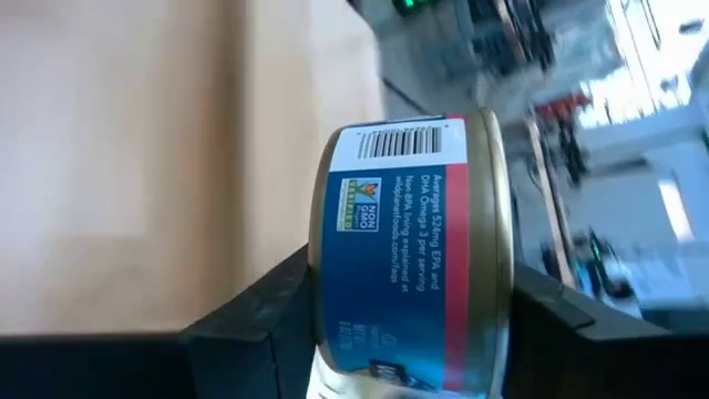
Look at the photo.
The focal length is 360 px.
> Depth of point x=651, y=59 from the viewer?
317.0 cm
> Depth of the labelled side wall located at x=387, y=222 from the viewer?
8.0 cm
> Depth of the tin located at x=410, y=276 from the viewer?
7.7 cm
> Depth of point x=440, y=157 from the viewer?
8.3 cm
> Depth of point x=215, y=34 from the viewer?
29.4 cm
